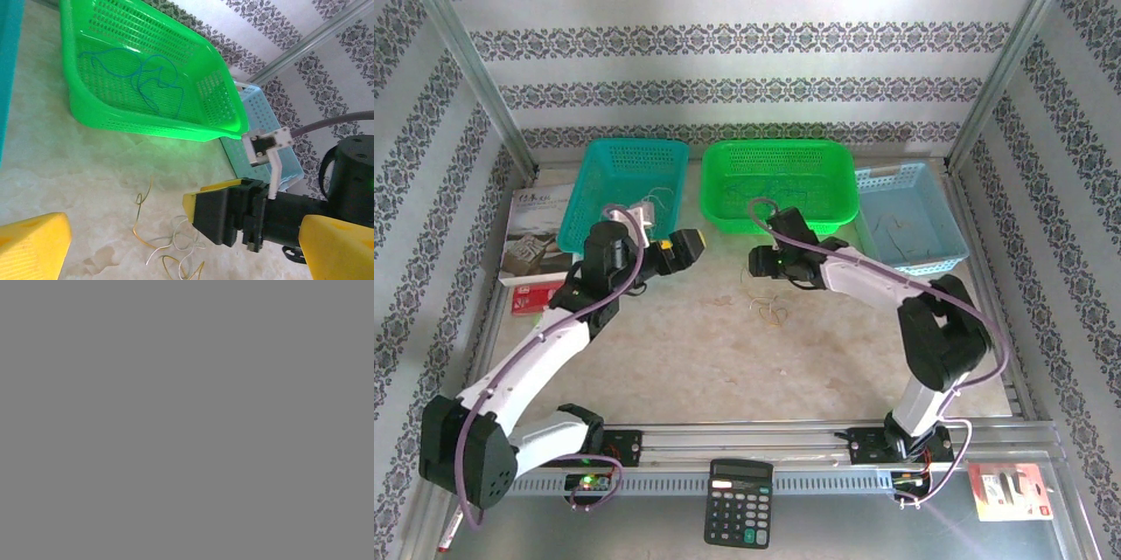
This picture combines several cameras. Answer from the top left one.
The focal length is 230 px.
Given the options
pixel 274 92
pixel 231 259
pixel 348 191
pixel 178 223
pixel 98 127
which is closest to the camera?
pixel 348 191

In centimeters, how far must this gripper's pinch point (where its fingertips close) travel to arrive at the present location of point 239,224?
16.0

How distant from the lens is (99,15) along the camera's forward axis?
1.328 feet

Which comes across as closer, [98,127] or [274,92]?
[98,127]

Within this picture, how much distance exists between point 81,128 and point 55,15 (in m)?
0.225

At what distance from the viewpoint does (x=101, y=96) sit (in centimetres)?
38.7

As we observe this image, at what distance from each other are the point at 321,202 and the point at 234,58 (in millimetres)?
610

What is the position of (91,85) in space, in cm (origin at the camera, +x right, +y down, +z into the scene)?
(-15.3, -9.5, 38.3)

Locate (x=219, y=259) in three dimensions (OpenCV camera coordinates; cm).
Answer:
(6.5, 20.9, 40.6)

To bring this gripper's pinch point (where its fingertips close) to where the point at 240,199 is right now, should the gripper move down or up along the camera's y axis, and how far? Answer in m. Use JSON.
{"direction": "down", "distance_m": 0.024}

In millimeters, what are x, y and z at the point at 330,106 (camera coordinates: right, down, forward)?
(450, -108, 695)

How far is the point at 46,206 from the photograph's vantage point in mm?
268

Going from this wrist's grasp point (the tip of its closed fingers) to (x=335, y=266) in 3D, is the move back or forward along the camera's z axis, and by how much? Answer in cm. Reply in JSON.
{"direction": "back", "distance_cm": 1.9}

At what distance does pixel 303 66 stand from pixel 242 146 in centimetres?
43.6

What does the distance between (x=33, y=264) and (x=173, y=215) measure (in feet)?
1.057

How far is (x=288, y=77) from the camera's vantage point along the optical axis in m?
0.793

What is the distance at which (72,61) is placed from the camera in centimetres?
26.4

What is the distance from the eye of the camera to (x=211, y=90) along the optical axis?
0.560 meters

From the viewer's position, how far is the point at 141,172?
0.378m

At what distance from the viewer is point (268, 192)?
24.0 cm

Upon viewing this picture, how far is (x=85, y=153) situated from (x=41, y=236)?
0.878 feet

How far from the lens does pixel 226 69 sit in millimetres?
551

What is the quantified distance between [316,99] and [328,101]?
36 millimetres

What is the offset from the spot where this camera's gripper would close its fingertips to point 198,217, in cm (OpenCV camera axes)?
(1.6, 4.8, 15.4)

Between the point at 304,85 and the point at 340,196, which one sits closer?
the point at 340,196

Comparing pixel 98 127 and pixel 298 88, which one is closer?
pixel 98 127

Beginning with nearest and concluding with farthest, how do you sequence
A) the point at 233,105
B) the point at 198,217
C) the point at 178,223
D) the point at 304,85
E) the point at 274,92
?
the point at 198,217, the point at 178,223, the point at 233,105, the point at 304,85, the point at 274,92
